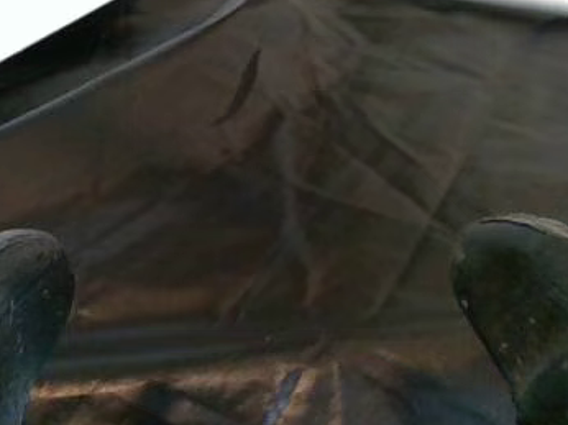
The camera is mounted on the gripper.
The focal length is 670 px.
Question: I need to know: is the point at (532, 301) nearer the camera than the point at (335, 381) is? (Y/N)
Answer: Y

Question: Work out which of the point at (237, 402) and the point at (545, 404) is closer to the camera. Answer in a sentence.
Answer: In the depth comparison of the point at (237, 402) and the point at (545, 404), the closer one is the point at (545, 404).

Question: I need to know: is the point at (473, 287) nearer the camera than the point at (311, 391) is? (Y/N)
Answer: Y

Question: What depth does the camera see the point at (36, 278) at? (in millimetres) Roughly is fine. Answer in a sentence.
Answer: The point at (36, 278) lies at roughly 82 millimetres from the camera.

